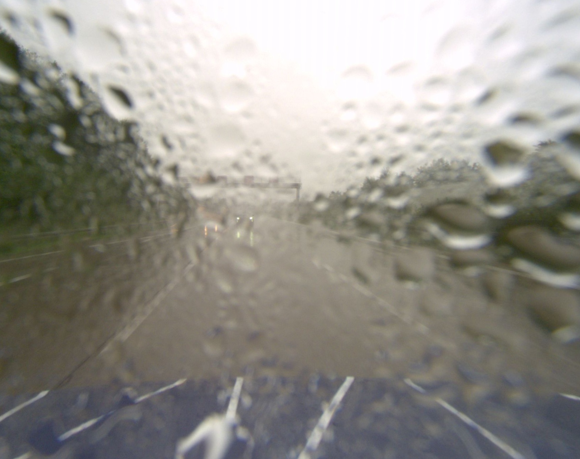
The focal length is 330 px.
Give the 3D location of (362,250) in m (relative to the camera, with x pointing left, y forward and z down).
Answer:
(-2.83, 14.10, 0.82)

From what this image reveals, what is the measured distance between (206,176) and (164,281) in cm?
4534

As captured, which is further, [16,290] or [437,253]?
[437,253]

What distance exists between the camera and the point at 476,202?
28.1m

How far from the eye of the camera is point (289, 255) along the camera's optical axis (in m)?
12.5

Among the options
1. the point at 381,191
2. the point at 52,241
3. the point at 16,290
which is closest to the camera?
the point at 16,290

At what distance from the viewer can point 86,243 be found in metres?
17.6

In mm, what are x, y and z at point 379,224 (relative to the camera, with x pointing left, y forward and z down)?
(-4880, 19621, -353)

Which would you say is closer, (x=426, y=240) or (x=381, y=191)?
(x=426, y=240)

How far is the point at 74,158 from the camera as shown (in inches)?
1805

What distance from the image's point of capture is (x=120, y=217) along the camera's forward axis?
35.3m

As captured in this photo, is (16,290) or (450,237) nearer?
(16,290)

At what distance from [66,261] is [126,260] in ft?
7.69

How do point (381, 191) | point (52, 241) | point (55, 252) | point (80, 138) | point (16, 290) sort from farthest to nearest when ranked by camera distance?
point (381, 191) > point (80, 138) > point (52, 241) > point (55, 252) > point (16, 290)

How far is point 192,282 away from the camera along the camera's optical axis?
7.59 meters

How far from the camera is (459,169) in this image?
51.3 metres

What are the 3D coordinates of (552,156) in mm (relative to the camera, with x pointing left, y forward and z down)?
(-25049, 36003, -7283)

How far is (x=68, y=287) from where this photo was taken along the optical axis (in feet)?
22.8

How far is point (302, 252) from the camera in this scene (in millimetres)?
13330

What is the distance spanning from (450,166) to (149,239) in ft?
152

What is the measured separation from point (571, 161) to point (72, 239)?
143 feet

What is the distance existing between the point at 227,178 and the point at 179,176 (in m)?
7.67

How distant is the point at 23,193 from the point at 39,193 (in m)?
0.91
